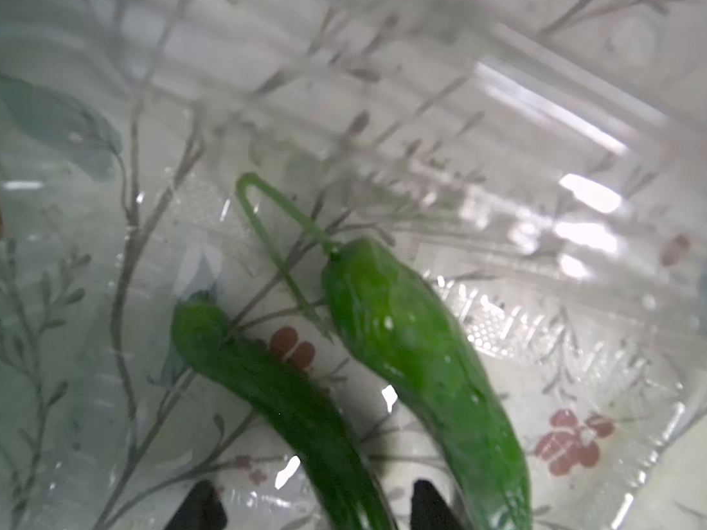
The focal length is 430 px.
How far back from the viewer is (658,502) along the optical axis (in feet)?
0.41

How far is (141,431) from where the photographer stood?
0.313 feet

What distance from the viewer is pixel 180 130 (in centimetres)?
8.4

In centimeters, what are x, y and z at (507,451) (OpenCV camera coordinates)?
(3.4, 4.0, 10.3)

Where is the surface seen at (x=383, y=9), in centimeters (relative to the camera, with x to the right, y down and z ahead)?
(0.5, -4.8, 8.6)

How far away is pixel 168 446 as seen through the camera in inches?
3.84

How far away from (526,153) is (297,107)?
0.05m

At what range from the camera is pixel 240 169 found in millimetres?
88

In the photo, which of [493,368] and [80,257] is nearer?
[80,257]

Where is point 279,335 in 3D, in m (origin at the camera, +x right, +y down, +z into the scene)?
(-0.017, 0.015, 0.097)

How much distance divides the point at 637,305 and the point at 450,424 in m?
0.05

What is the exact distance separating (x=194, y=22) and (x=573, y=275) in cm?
9.7

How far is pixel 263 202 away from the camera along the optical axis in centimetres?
9.0

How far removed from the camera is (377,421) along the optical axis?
0.345 feet

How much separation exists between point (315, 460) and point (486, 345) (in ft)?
0.15

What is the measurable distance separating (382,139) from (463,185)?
20 mm

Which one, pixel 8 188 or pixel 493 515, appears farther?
pixel 493 515

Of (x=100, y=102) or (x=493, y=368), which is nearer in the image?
(x=100, y=102)

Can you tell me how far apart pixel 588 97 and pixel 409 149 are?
0.130ft

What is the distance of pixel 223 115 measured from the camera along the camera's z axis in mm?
85

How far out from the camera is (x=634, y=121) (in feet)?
0.33
